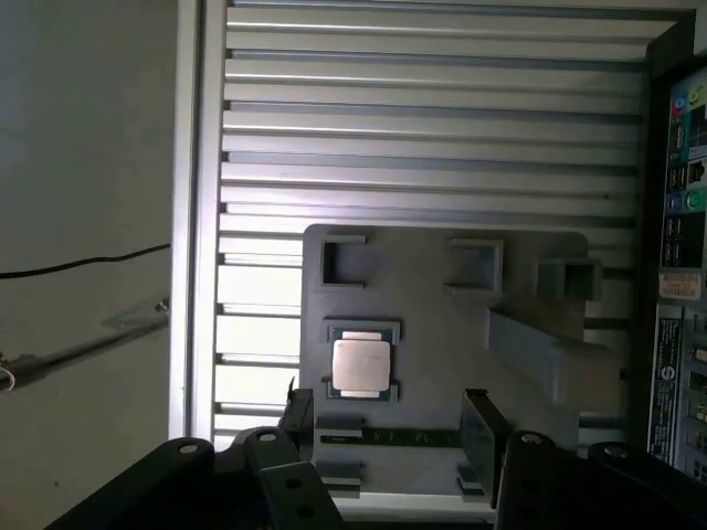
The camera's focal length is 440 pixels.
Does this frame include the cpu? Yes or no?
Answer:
yes
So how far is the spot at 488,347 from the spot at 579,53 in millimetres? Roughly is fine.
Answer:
approximately 236 mm
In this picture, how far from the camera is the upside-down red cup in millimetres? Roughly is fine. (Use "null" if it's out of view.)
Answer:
null
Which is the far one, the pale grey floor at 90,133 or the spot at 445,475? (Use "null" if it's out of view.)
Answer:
the pale grey floor at 90,133
